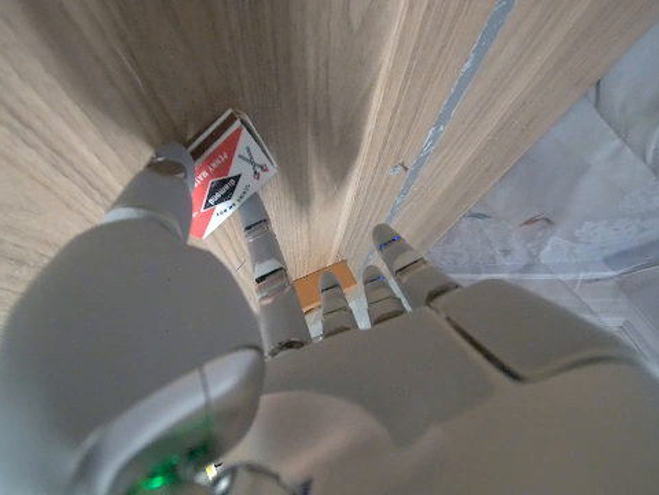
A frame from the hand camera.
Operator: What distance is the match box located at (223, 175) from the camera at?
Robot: approx. 5.3 inches
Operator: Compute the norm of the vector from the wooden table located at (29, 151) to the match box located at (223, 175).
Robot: approx. 2.7 inches
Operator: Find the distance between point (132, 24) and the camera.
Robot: approx. 3.5 inches
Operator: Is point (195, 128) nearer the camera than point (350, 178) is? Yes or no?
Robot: yes
